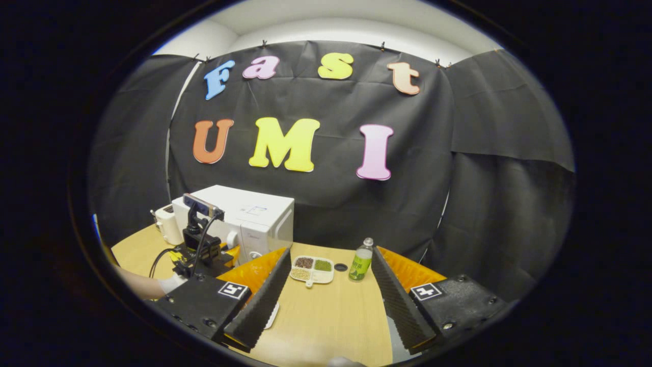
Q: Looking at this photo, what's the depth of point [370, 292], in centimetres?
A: approx. 44.3 cm
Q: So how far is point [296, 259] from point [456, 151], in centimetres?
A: approx. 95.5 cm
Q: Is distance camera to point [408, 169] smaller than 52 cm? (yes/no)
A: no
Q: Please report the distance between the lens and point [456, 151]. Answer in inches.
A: approx. 24.1 in
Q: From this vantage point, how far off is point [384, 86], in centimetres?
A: approx. 65.0 cm
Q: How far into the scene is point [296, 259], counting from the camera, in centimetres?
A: approx. 59.4 cm
